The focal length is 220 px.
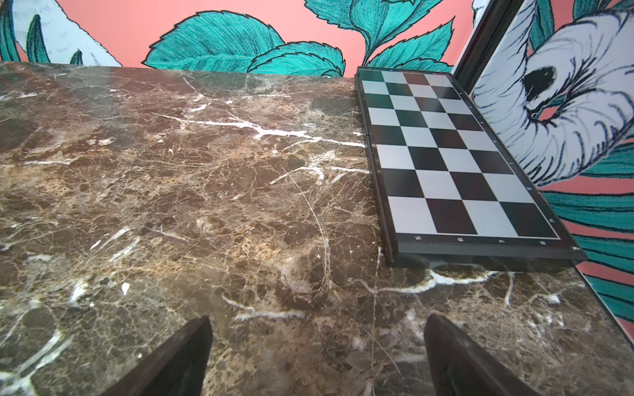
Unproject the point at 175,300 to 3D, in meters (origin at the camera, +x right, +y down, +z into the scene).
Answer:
(-0.092, 0.060, 0.148)

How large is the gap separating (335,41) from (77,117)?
0.346m

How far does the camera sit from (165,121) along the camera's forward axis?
257 millimetres

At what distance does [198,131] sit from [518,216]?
0.308 m

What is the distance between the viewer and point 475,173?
19.3cm

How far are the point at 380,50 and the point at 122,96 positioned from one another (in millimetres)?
368

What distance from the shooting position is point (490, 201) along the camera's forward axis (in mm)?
175

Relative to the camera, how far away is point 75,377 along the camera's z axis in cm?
12.3

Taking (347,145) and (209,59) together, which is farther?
(209,59)

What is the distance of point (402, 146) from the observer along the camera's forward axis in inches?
8.28

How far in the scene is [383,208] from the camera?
171 mm

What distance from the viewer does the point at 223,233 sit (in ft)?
0.587

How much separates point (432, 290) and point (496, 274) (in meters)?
0.057

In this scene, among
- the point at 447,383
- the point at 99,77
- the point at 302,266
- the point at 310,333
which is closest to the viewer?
the point at 447,383

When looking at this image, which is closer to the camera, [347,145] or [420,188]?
[420,188]

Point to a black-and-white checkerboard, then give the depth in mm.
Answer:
[445, 160], 202 mm

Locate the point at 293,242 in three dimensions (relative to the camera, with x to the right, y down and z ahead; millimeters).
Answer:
(-16, 29, 178)

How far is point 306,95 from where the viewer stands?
314 millimetres
